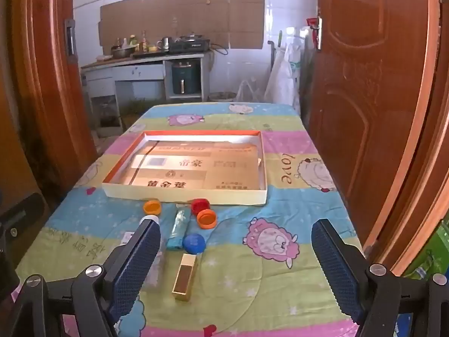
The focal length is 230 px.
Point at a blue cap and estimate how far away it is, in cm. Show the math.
Position in the image: (194, 243)
Endpoints: (182, 242), (206, 245)
Size in the image = √((206 - 182)² + (245 - 242)²) = 24 px
Physical size ≈ 3.2 cm
Distance = focal length × physical size / size in the image = 230 × 3.2 / 24 = 30.7 cm
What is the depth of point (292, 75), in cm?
156.9
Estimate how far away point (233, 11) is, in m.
1.949
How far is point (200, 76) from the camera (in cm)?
190.3
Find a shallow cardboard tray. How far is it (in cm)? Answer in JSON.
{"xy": [185, 198], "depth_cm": 37.9}
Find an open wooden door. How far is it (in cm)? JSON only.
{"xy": [374, 52], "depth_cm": 59.3}
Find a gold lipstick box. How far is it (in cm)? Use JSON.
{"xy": [186, 276], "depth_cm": 24.7}
